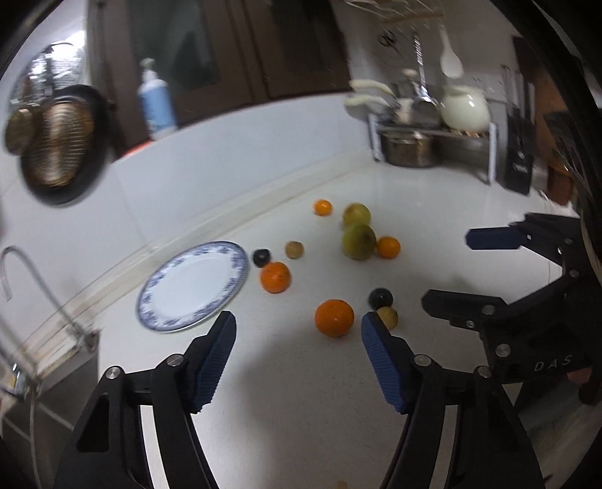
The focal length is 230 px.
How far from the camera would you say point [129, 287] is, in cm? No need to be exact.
40 centimeters
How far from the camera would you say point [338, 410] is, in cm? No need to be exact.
17 centimeters
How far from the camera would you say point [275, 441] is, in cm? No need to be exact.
15 centimeters
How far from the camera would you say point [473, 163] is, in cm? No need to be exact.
60 centimeters
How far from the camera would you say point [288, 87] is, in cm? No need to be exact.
53 centimeters
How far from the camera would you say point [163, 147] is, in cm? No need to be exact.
36 centimeters
